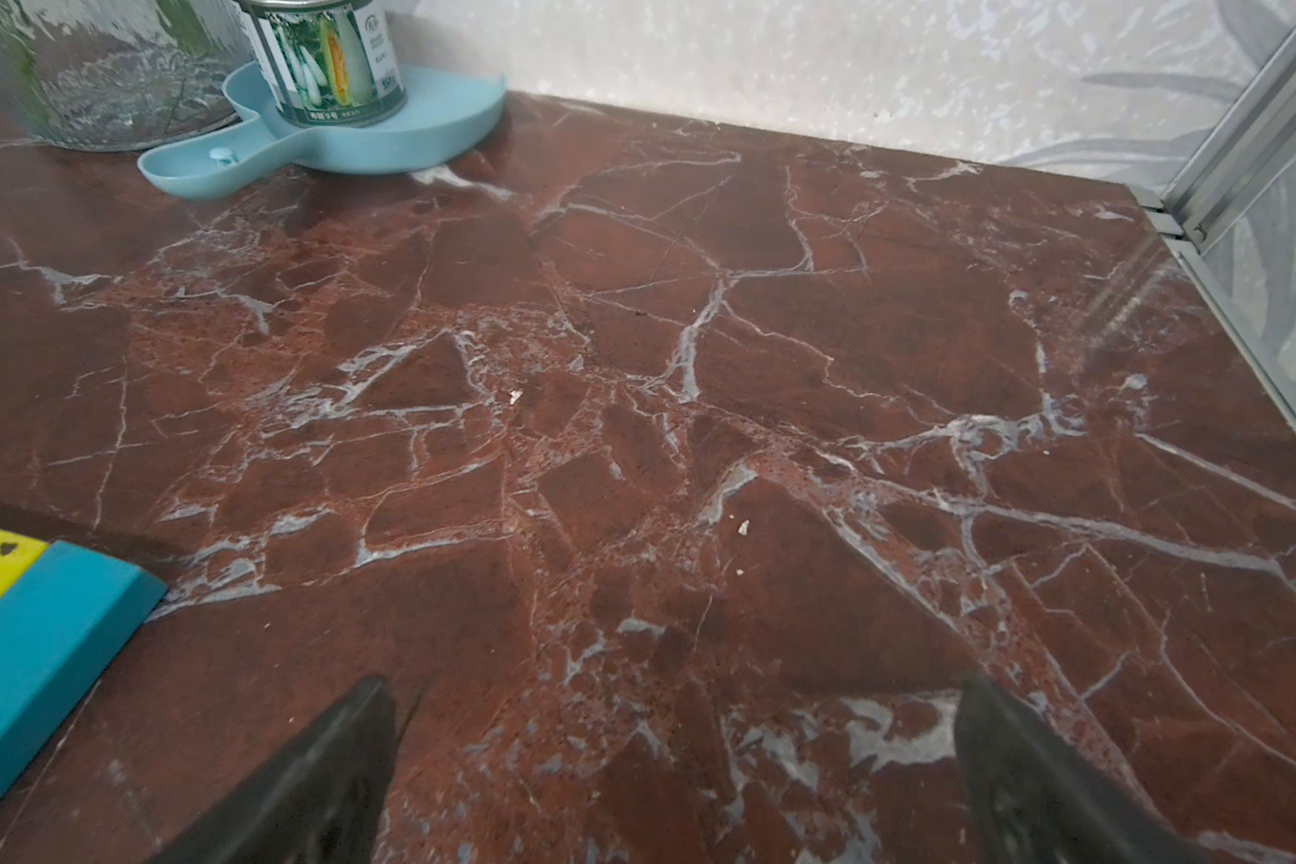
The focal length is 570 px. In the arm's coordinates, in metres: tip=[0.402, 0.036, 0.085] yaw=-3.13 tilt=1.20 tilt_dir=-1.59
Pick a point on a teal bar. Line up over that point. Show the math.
Teal bar: pixel (68, 609)
Where the gripper would land: (650, 786)
Error right in the picture ≈ -0.162 m
Error up in the picture ≈ 0.031 m
Picture right, in the arm's axes = (cos(yaw), sin(yaw)) = (cos(-3.13), sin(-3.13)) = (-1.000, -0.012)
Picture up, in the arm's axes = (-sin(yaw), cos(yaw)) = (0.012, -1.000)
Move = error right × picture right + error up × picture up = -0.162 × (-1.000, -0.012) + 0.031 × (0.012, -1.000) = (0.162, -0.029) m
New position = tip + move = (0.402, 0.036) + (0.162, -0.029) = (0.564, 0.007) m
Distance to move = √(0.162² + (-0.029)²) = 0.165 m
Lined up already (within 0.02 m)? 0.165 ≥ 0.02, so no
